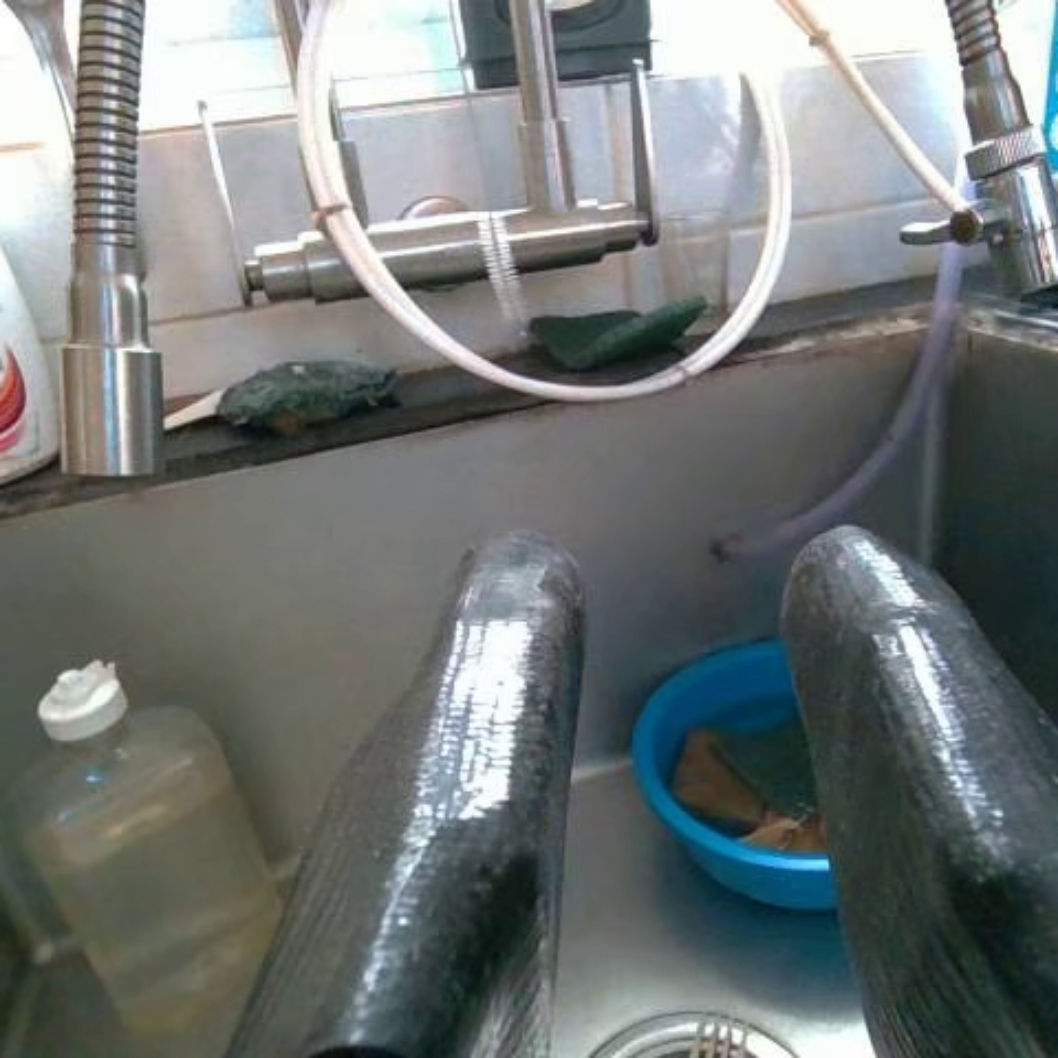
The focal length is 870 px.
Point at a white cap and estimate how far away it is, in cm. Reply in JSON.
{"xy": [82, 704], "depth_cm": 32.3}
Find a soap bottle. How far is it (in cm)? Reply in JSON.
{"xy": [137, 832], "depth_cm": 33.7}
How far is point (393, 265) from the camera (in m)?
0.370
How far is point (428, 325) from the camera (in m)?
0.361
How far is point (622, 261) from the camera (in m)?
0.428
